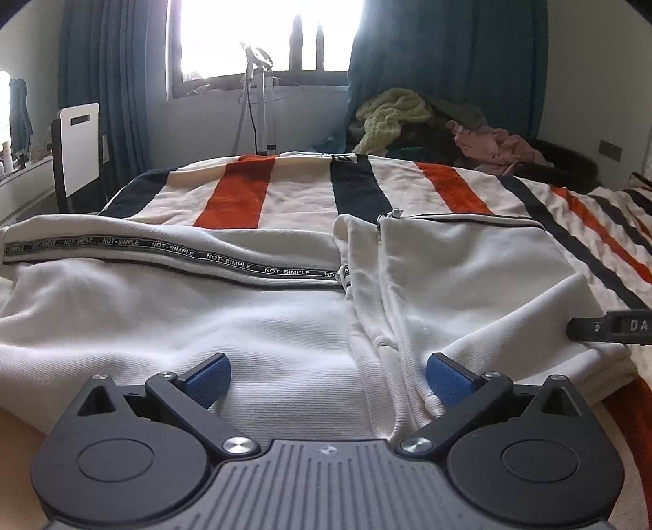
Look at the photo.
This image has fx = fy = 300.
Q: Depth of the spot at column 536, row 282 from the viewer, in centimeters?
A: 24.3
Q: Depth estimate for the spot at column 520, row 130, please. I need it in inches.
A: 63.8
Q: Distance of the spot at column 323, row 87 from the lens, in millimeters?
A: 1451
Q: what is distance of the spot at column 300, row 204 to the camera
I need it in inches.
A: 18.3
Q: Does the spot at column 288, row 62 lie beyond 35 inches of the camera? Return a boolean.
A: true
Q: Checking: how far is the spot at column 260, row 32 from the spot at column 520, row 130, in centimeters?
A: 182.1
